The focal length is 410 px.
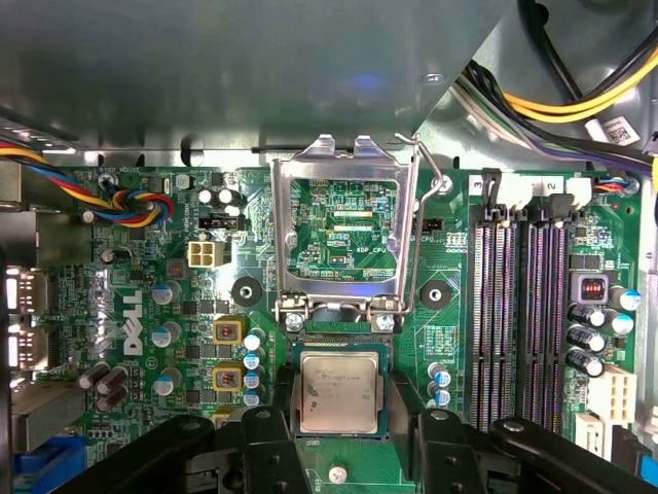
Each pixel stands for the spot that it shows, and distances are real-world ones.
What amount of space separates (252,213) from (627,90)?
0.416 feet

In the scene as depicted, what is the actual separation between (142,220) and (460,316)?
128mm

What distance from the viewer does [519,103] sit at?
0.450 feet

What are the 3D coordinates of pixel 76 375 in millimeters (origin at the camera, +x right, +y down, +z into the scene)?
(-102, 49, 165)

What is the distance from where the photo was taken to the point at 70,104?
112 mm

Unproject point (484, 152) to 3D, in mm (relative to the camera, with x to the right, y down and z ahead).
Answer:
(65, -42, 167)

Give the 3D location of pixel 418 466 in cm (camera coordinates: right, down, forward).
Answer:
(2.5, 5.8, 11.1)

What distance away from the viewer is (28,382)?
0.523 ft

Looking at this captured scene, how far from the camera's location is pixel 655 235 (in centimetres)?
16.3

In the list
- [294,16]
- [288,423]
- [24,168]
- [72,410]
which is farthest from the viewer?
[72,410]

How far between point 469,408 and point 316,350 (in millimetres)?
65

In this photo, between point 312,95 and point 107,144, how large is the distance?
99mm

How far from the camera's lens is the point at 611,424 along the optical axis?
0.153m

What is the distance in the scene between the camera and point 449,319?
0.161 metres

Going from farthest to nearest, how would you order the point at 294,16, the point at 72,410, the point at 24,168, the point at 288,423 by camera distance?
the point at 72,410 → the point at 24,168 → the point at 288,423 → the point at 294,16

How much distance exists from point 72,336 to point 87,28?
13.3 centimetres

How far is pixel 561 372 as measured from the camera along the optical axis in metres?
0.155

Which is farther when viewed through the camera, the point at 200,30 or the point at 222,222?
the point at 222,222

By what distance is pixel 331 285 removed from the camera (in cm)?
15.9

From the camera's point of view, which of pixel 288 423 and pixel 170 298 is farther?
pixel 170 298

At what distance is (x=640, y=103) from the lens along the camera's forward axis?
0.166 meters

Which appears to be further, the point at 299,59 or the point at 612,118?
the point at 612,118

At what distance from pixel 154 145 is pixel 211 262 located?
5.3cm
